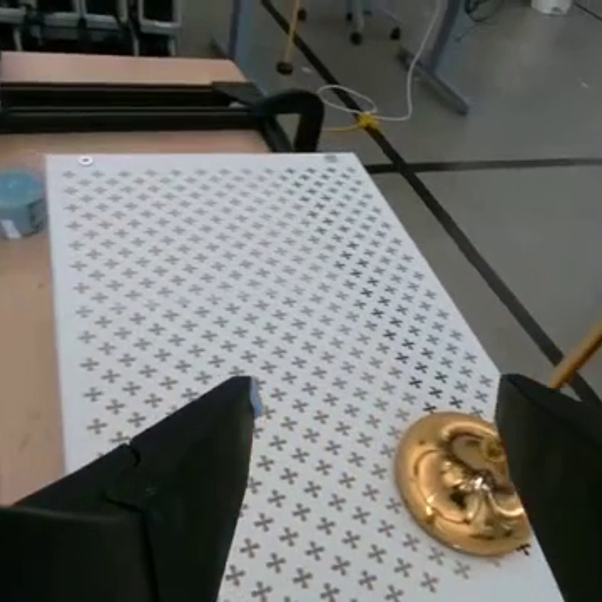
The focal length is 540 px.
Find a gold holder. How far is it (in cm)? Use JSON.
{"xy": [450, 469], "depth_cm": 23.4}
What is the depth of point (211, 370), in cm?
25.4
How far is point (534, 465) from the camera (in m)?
0.091
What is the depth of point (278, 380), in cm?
25.9
